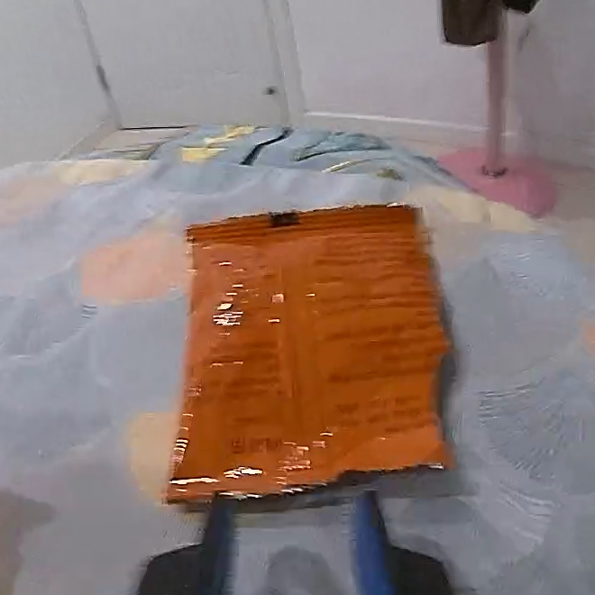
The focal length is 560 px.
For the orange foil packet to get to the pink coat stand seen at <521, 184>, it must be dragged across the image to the right.
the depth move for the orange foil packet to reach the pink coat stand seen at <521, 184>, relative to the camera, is farther
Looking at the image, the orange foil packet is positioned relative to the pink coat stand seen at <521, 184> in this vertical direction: down.
